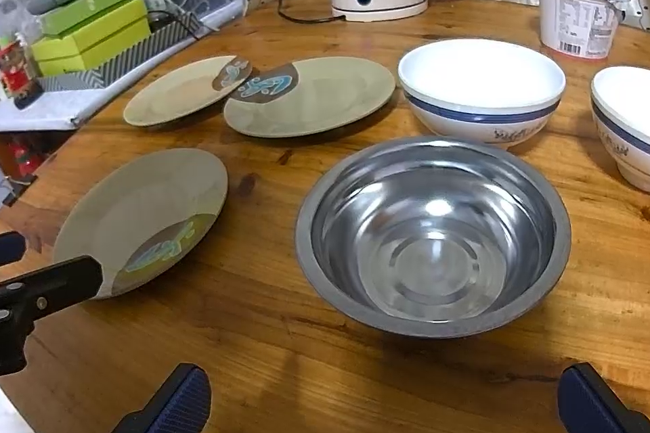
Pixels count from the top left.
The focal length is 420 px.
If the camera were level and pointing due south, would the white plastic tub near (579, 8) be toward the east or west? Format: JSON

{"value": "west"}

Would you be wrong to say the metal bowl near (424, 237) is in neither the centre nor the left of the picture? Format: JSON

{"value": "no"}

